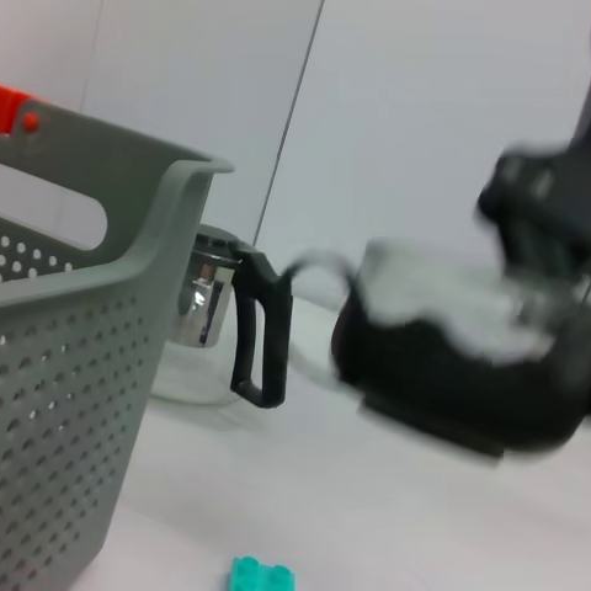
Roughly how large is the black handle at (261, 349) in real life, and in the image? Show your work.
Real size: about 10.6 cm
Edges: (261, 406), (263, 254)
Size in pixels = sqrt((263 - 261)^2 + (406 - 254)^2) = 152 px
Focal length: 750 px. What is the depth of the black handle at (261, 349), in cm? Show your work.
Depth = focal length * real size / size in pixels = 750 * 10.6 / 152 = 52.3 cm
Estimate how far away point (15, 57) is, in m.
0.519
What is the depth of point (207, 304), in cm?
53.2
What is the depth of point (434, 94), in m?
0.835
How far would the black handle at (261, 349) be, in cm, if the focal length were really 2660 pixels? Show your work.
Depth = focal length * real size / size in pixels = 2660 * 10.6 / 152 = 185.5 cm
